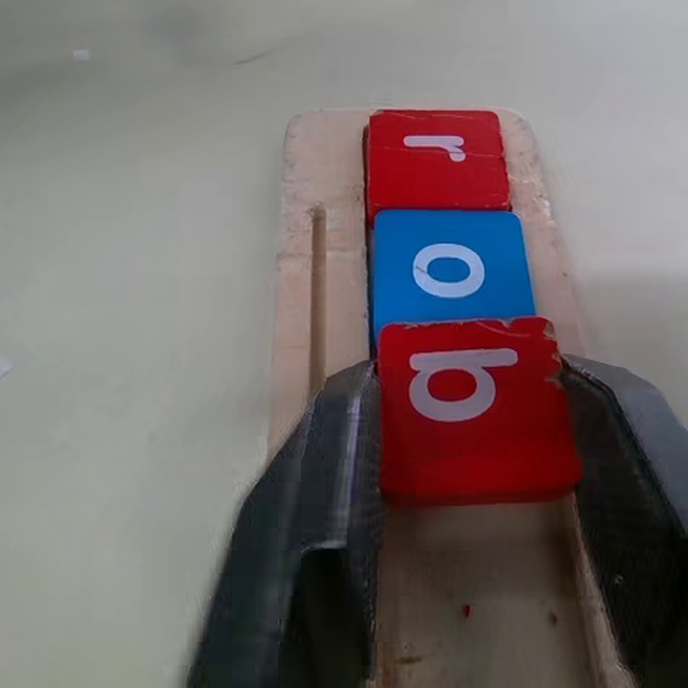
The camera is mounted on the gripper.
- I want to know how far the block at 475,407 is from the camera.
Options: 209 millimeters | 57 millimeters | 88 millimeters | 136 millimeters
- 88 millimeters
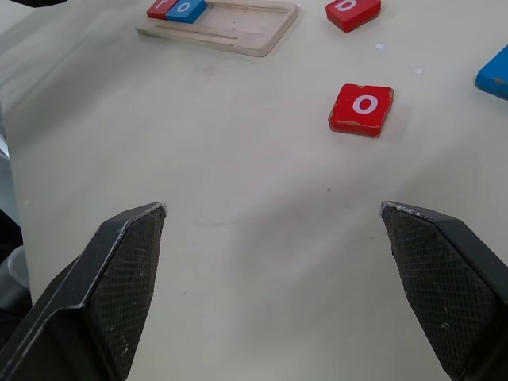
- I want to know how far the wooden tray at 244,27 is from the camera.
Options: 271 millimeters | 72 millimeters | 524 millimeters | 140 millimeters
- 271 millimeters
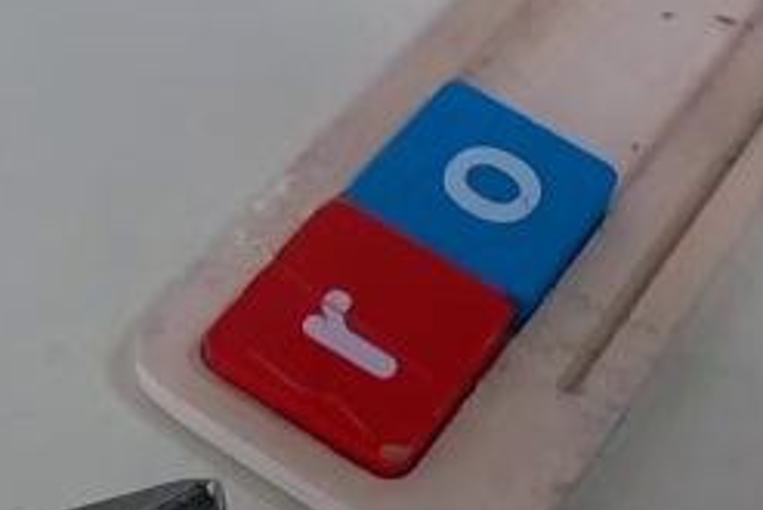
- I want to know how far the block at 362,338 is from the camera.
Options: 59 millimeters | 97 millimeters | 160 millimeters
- 160 millimeters
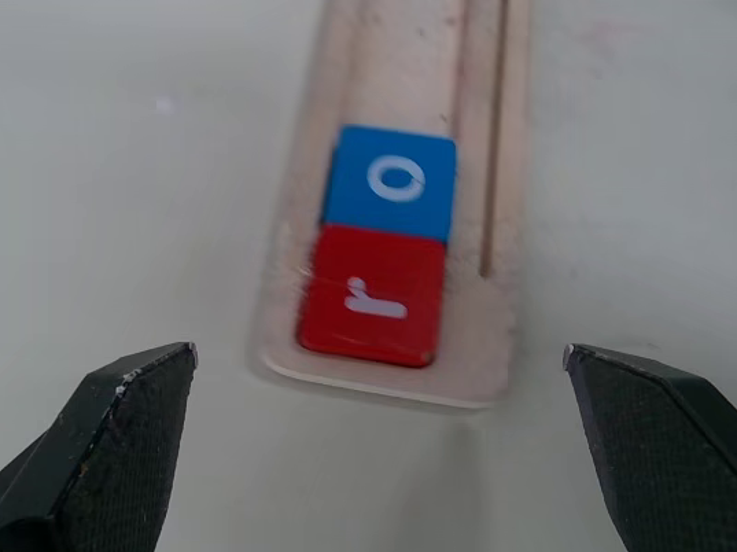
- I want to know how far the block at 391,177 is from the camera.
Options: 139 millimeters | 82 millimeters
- 139 millimeters
